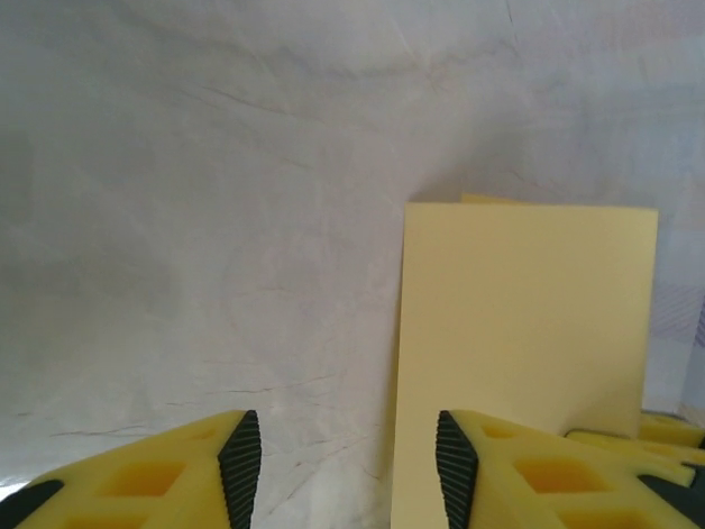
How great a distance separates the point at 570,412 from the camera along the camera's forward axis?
0.170 m

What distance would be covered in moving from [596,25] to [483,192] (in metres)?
0.151

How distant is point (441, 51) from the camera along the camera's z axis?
181 millimetres

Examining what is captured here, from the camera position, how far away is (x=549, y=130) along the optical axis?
0.252 m

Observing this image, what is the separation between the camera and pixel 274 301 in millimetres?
145

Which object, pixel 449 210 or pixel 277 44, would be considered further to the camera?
pixel 449 210

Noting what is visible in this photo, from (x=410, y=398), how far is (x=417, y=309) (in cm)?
3.7

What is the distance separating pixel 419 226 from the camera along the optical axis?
7.16 inches

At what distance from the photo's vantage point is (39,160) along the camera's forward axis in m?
0.097

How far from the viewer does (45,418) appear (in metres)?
0.105

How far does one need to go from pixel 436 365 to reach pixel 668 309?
0.440 metres

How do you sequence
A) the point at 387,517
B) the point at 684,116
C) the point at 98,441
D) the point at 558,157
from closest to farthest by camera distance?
the point at 98,441 < the point at 387,517 < the point at 558,157 < the point at 684,116

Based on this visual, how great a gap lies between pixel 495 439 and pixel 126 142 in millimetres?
106

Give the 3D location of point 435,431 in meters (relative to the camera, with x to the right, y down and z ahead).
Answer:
(0.033, 0.068, 0.179)

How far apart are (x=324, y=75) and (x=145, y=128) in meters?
0.062

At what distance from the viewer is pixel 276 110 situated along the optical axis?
5.30 inches

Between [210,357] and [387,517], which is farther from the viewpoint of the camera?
[387,517]

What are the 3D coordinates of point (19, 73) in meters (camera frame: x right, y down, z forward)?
(-0.072, -0.041, 0.092)

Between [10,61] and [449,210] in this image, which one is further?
[449,210]

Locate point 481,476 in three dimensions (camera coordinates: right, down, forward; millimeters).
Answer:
(20, 32, 67)

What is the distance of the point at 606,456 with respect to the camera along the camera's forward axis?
0.069 m

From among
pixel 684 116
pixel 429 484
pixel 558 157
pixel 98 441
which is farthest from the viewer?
pixel 684 116

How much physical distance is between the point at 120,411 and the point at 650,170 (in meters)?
0.431
